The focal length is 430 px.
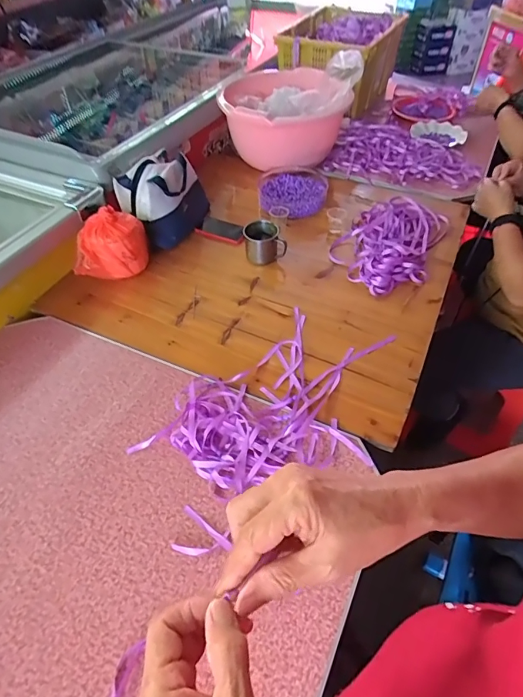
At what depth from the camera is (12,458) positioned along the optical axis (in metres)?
0.73

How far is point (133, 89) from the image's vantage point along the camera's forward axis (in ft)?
6.00

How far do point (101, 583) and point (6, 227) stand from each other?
101.6cm

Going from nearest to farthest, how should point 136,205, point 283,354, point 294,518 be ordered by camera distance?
point 294,518 < point 283,354 < point 136,205

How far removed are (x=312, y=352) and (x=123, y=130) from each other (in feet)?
3.92

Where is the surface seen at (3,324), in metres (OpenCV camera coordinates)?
(-0.552, -0.052, 0.922)

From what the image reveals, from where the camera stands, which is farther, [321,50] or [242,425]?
[321,50]

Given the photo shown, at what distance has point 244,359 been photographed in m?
0.86

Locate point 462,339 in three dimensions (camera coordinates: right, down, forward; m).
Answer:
(0.496, -0.021, 1.067)

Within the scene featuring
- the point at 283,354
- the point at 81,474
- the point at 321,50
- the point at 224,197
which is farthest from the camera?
the point at 321,50

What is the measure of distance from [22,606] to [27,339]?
1.681 ft

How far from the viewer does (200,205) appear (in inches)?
46.13

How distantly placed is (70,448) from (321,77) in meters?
1.29

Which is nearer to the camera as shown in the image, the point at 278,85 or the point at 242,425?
the point at 242,425

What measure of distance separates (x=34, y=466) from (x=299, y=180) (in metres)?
0.99

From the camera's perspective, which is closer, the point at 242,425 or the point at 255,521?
the point at 255,521

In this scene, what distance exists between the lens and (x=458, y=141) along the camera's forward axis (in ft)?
4.56

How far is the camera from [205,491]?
68.4 centimetres

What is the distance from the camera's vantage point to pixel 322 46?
1450mm

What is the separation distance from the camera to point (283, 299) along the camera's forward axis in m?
0.97

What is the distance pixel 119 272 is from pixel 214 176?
535 mm

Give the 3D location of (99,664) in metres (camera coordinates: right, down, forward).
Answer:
(-0.204, 0.398, 0.544)

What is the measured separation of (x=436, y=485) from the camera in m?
0.30
